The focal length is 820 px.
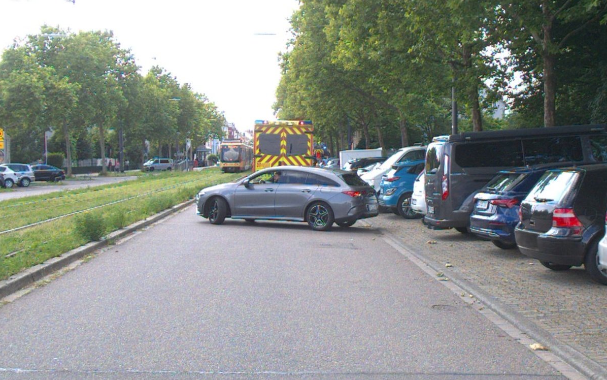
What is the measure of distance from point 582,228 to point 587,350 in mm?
3403

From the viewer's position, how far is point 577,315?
828 cm

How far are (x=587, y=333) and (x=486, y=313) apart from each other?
1467 millimetres

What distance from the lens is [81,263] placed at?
1224cm

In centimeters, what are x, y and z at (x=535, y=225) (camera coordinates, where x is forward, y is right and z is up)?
(1058, 300, -44)

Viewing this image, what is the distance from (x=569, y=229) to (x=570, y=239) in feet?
0.40

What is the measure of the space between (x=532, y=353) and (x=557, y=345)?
14.3 inches

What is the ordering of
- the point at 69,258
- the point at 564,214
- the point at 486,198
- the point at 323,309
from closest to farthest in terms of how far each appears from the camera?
the point at 323,309, the point at 564,214, the point at 69,258, the point at 486,198

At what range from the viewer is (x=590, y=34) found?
33.6 m

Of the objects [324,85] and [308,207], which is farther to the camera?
[324,85]

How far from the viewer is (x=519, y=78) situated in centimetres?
3603

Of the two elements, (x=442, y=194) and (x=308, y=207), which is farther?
(x=308, y=207)

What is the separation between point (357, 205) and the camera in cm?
1882

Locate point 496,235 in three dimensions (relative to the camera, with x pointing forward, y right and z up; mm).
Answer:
(13326, 3141, -709)

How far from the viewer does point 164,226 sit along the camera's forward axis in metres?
19.1

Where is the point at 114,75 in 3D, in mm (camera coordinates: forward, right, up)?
(78238, -17972, 10363)

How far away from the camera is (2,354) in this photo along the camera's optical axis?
6.65 metres

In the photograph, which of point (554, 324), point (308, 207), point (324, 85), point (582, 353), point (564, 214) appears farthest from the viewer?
point (324, 85)

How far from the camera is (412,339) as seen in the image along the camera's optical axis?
7306mm

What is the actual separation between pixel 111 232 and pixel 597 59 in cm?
2312

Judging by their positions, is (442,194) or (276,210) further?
(276,210)

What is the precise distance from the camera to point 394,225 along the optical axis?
20.2 m

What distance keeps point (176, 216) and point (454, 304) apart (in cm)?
1435
